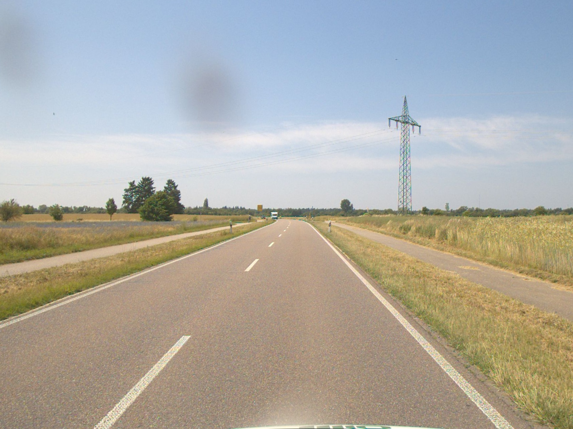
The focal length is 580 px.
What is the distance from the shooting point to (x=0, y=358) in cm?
639

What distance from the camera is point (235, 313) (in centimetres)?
886

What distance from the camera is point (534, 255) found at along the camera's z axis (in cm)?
1984

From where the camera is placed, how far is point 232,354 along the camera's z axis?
6.36m

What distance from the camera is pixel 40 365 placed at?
19.7ft

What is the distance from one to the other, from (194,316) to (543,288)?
32.7ft

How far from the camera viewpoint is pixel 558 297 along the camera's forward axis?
1297 centimetres

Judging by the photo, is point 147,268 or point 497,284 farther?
point 147,268

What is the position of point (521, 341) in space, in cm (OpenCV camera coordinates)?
(278, 144, 672)

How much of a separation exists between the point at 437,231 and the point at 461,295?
24.4 m

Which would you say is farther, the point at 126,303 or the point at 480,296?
the point at 480,296

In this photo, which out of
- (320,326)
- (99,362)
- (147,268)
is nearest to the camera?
(99,362)

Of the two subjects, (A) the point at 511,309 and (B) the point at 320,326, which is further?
(A) the point at 511,309

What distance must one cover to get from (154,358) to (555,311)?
7.51 metres

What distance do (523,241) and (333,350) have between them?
16651 millimetres

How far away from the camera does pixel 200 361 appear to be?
6111 mm

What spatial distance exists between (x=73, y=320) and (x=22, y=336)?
3.89ft

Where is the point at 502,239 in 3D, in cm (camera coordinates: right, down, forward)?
(904, 99, 2381)

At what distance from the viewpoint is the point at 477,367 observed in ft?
19.3

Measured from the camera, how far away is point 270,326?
26.3 ft

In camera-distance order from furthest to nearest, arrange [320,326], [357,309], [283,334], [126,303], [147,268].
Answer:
[147,268]
[126,303]
[357,309]
[320,326]
[283,334]

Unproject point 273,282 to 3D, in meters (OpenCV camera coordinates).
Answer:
(-0.29, 1.46, 12.92)

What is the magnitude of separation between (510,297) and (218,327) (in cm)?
688
